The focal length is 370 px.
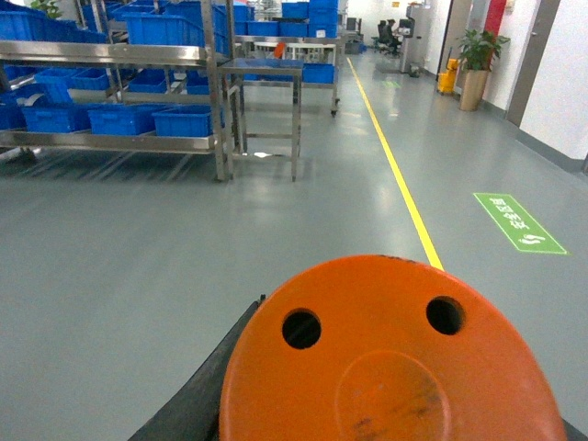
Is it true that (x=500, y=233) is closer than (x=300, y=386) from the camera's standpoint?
No

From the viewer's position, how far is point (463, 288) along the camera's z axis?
0.08 m

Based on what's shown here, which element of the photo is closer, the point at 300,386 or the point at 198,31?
the point at 300,386

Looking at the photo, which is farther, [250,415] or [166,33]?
[166,33]

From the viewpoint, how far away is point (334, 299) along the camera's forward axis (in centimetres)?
8.0

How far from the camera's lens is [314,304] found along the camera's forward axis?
0.265ft

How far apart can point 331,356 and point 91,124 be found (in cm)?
284.0

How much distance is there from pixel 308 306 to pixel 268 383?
0.02m

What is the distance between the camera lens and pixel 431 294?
3.10 inches

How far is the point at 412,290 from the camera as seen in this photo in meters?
0.08

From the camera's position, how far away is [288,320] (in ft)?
0.27

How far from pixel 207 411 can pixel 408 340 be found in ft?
0.14

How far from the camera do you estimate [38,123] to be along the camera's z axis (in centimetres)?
249.3

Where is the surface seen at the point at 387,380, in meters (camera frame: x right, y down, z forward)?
(0.017, 0.029, 0.071)

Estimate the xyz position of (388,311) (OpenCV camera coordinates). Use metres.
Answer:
(0.018, 0.018, 0.078)

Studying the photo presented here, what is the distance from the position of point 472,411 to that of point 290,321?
39 millimetres

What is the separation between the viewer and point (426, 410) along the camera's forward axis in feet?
0.22

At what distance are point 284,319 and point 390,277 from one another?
0.082ft

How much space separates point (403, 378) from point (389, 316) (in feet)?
0.04

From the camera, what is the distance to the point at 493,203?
8.207 ft

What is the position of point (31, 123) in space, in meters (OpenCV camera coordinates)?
(-1.832, -0.722, 2.496)
